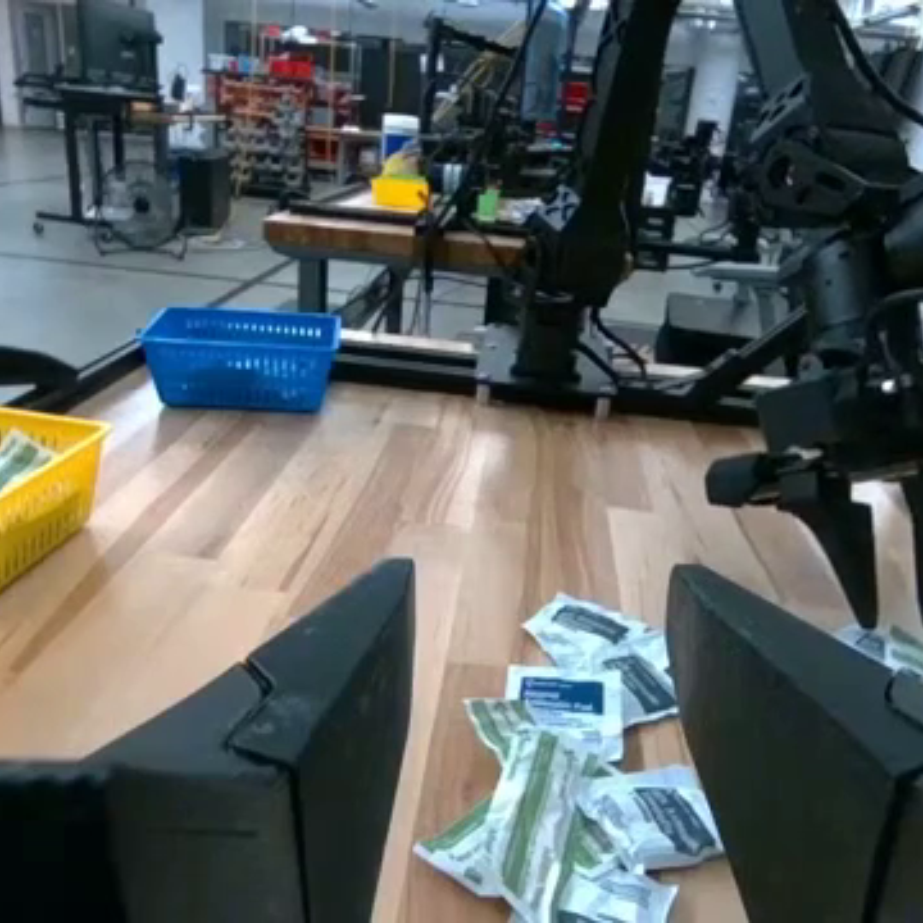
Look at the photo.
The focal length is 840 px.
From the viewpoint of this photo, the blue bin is 0.66 meters away.
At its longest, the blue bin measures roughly 0.14 meters.
